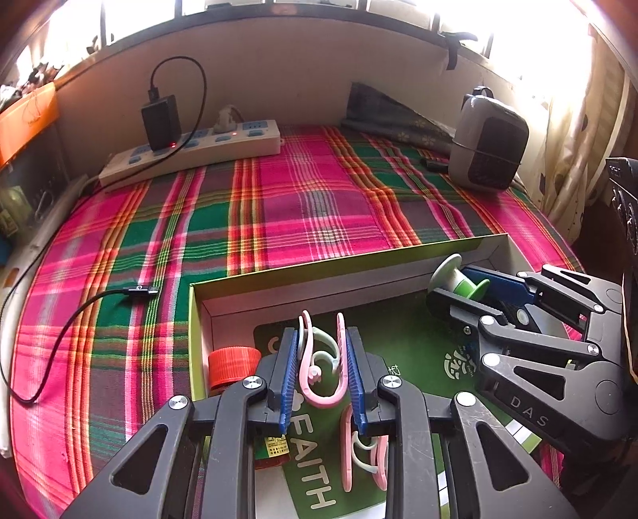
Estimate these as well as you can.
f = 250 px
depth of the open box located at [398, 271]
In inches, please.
roughly 6.0 inches
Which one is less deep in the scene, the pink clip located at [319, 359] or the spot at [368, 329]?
the pink clip located at [319, 359]
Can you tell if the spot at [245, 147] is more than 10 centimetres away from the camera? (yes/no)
yes
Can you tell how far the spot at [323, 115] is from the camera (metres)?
roughly 0.346 metres
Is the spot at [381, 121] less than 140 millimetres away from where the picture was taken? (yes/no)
no
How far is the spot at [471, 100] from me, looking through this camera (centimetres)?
roughly 19.8 centimetres
